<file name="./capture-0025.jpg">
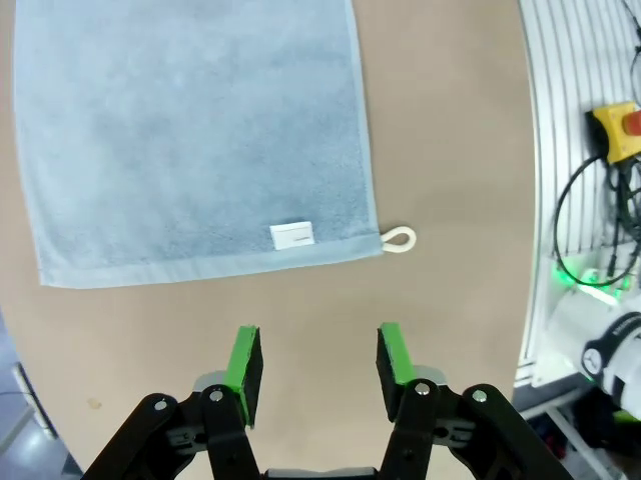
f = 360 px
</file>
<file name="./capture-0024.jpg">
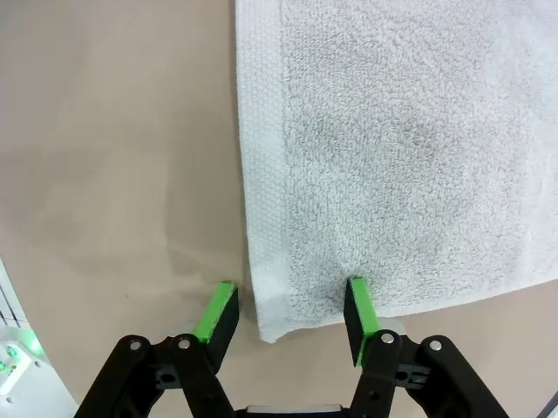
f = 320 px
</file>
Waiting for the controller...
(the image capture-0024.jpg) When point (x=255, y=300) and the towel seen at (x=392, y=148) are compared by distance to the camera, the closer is the towel seen at (x=392, y=148).
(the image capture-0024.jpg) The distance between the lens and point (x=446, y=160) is 5.2 inches.
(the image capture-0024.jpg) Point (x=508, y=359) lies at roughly 7.9 inches from the camera.
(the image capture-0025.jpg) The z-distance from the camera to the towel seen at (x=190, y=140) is 10.8 inches.
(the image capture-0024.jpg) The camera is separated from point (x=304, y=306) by 6.1 inches.
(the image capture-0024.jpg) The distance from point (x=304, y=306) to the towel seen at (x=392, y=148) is 3.4 inches.
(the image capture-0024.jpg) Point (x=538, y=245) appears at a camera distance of 6.2 inches.
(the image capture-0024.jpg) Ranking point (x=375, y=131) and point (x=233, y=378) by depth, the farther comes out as point (x=233, y=378).
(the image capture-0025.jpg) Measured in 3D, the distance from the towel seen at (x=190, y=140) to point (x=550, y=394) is 78.4 inches.
